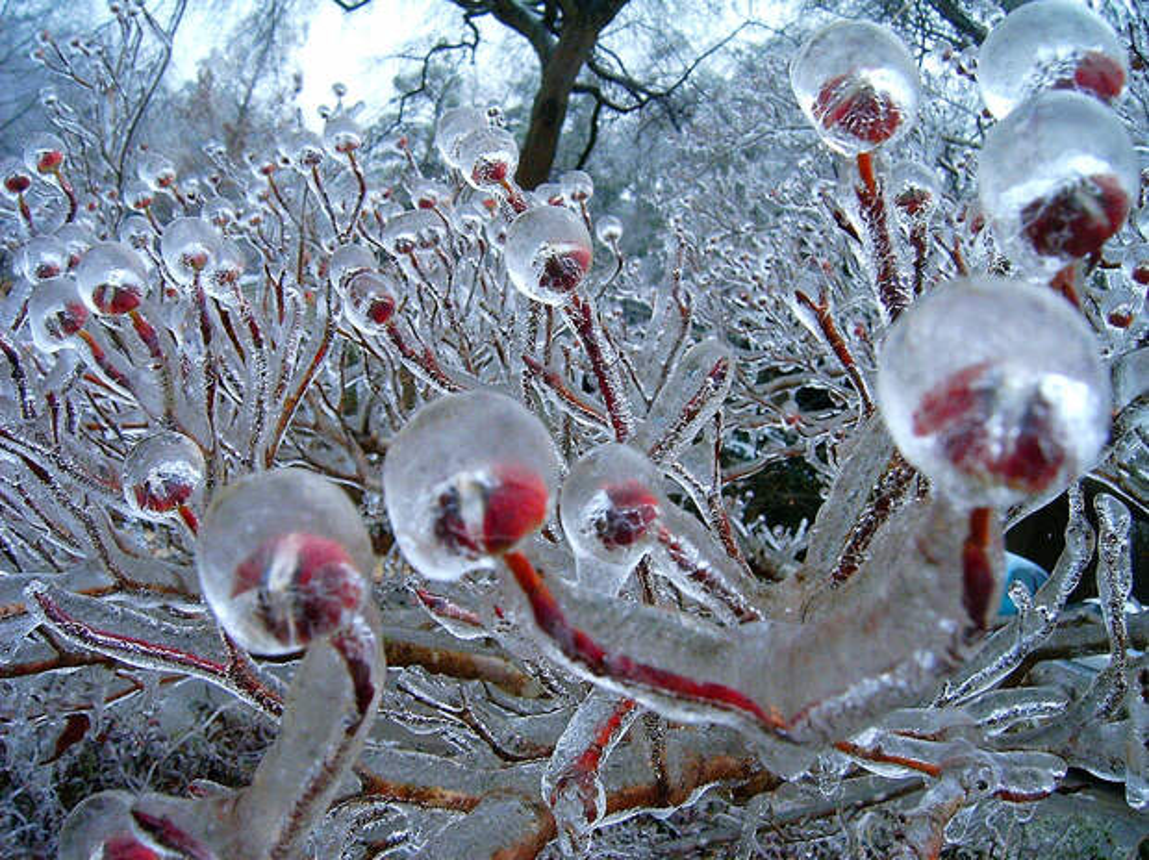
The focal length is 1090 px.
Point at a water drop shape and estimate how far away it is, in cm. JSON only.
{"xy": [994, 390], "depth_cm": 9.5}
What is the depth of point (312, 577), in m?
0.10
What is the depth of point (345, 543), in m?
0.10
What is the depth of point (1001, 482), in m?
0.10
